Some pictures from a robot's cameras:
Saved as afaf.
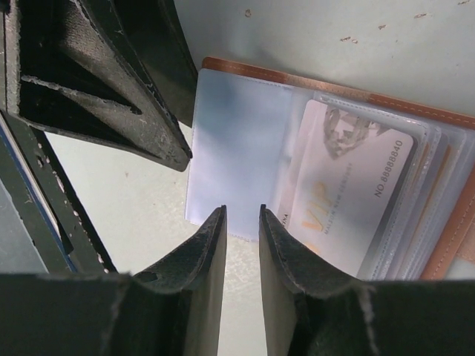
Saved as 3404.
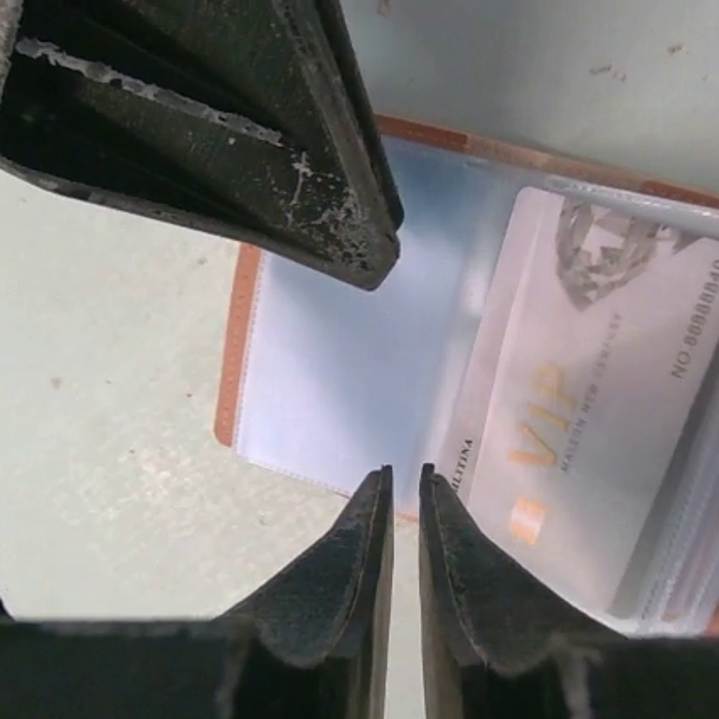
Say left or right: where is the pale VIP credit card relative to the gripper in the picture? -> right
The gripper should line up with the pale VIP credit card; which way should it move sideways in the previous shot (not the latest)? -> right
